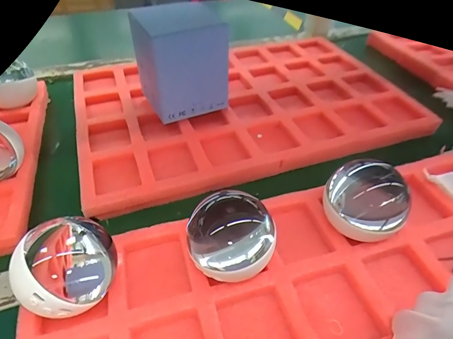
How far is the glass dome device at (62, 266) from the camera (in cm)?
26.8
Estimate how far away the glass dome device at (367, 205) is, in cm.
31.9
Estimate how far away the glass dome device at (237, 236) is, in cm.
29.2
